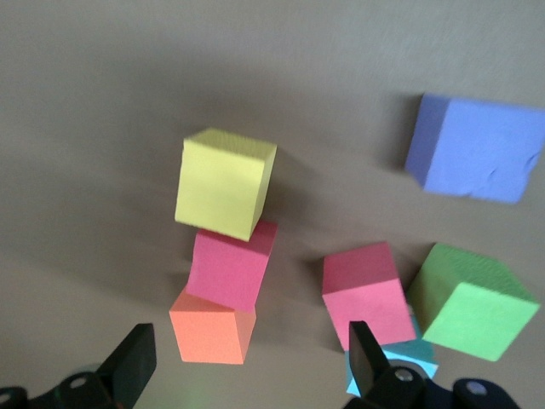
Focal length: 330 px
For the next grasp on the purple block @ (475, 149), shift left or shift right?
It's right for the purple block @ (475, 149).
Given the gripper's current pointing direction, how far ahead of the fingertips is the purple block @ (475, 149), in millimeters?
Approx. 47 mm.
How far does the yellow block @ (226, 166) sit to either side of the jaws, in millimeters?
22 mm left, more or less.
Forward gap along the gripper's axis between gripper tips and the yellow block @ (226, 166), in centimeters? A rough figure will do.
7 cm from the fingertips.
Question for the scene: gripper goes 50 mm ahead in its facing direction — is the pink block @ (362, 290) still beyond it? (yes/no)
Yes.
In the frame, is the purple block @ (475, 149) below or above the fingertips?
In the frame, the purple block @ (475, 149) is above the fingertips.
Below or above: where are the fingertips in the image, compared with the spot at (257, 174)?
In the image, the fingertips are below the spot at (257, 174).
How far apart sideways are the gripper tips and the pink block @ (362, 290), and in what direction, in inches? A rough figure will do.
Close to 3 in right.
